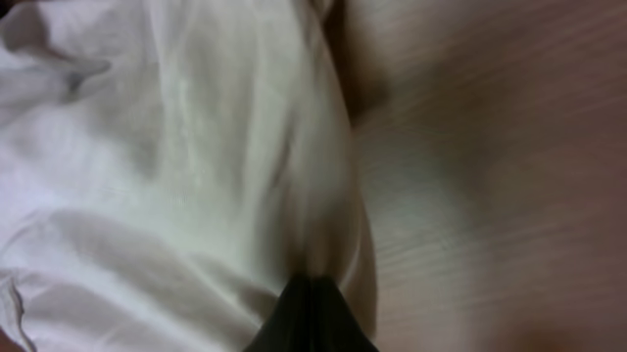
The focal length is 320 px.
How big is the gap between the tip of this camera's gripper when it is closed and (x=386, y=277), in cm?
12.1

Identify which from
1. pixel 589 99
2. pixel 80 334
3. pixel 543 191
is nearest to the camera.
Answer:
pixel 589 99

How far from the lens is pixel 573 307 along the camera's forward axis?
6.89 inches

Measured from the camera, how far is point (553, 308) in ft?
0.586

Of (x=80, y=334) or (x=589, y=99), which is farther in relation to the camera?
(x=80, y=334)

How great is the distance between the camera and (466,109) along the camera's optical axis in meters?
0.149

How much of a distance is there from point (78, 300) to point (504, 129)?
0.321m

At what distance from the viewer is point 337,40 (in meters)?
0.152

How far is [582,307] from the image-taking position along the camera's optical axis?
0.174m

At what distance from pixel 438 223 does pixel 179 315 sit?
181 millimetres

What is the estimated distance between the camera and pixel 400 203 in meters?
0.178

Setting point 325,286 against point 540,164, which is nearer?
point 325,286

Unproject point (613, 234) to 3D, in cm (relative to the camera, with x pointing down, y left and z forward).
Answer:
(2.9, -14.8, 15.3)

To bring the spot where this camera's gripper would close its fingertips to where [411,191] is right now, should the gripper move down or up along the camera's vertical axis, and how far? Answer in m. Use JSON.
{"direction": "up", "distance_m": 0.026}

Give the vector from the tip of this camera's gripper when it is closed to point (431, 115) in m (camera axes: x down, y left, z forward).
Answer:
(-0.064, -0.059, 0.060)

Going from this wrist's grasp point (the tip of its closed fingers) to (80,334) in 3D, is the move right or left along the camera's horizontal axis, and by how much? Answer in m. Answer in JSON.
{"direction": "left", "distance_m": 0.189}

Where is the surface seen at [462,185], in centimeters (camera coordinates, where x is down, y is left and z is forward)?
(0.6, -7.9, 16.4)

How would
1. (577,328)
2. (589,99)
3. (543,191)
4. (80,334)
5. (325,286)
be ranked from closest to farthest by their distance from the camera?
(325,286), (589,99), (543,191), (577,328), (80,334)

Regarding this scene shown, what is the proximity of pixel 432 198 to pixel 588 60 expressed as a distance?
8.7 centimetres

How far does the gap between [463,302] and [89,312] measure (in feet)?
0.913

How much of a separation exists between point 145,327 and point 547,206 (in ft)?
0.885

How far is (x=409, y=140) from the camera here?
0.532 ft

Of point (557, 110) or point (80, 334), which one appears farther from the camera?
point (80, 334)

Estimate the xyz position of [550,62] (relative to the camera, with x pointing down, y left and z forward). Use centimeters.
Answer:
(-4.8, -10.1, 13.3)

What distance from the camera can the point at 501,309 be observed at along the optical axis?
18.8 centimetres

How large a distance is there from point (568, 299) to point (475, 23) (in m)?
0.157

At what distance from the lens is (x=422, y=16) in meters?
0.138
